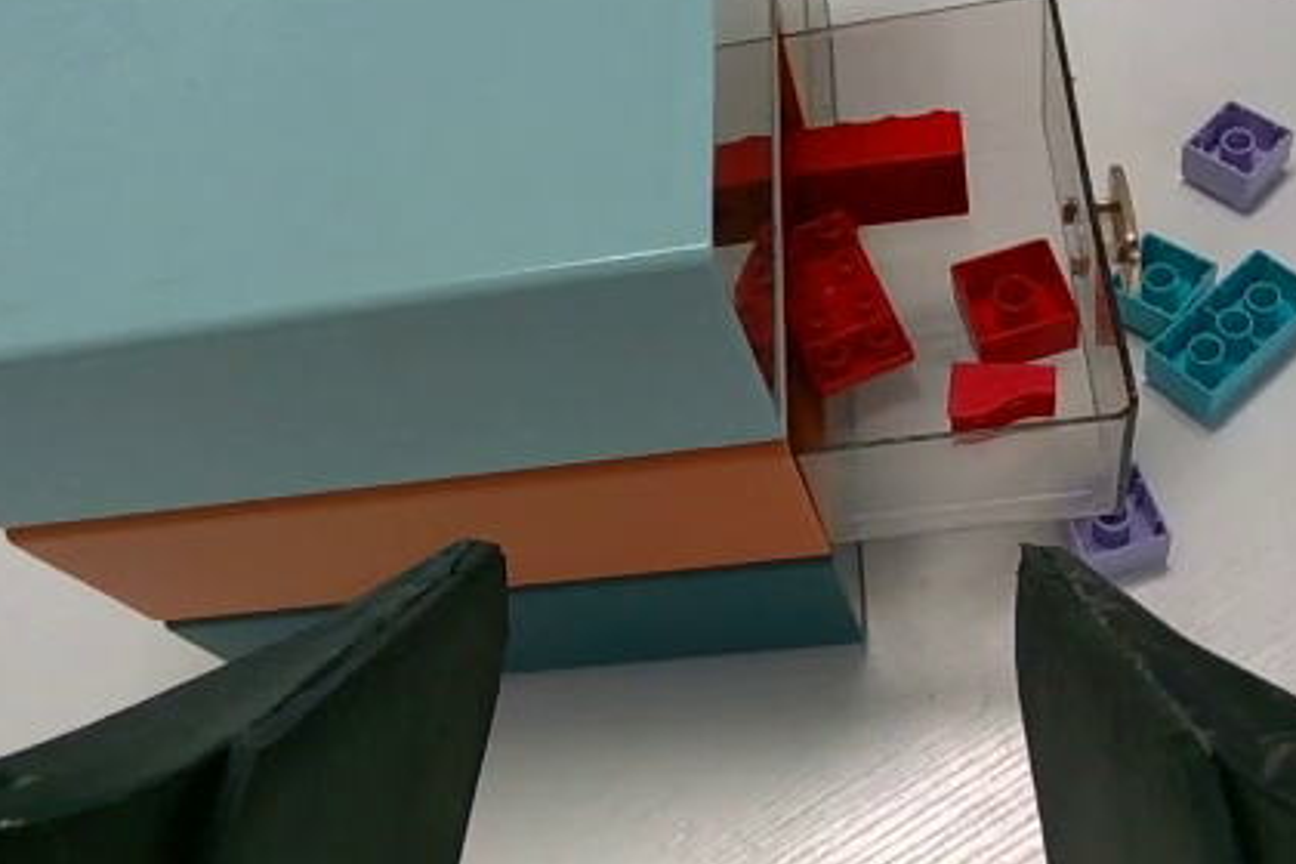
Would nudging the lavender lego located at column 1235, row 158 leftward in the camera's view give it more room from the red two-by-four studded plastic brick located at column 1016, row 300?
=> no
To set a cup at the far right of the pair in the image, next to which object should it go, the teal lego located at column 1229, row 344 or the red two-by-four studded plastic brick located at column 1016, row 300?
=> the teal lego
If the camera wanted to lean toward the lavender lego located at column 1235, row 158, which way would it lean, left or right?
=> right
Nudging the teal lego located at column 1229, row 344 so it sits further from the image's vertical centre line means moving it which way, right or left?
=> right
